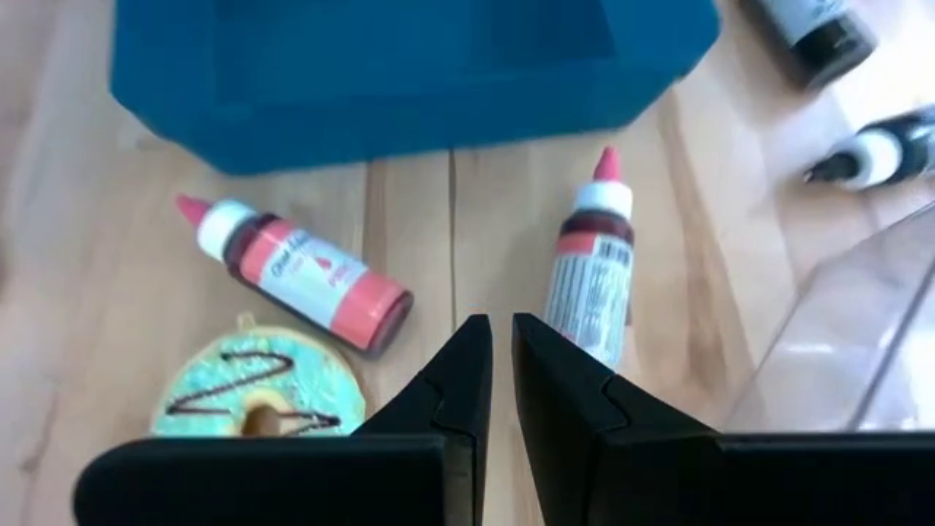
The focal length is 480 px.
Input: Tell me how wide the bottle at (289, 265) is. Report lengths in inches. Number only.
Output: 1.2
